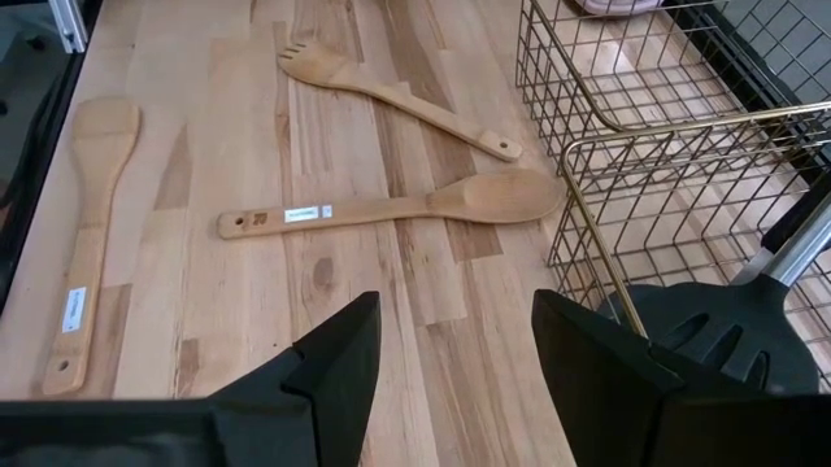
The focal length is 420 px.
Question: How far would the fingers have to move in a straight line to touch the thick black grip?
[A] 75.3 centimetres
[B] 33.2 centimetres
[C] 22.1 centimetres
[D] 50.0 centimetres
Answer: [B]

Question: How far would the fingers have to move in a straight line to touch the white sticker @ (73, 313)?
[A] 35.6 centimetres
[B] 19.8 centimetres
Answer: [A]

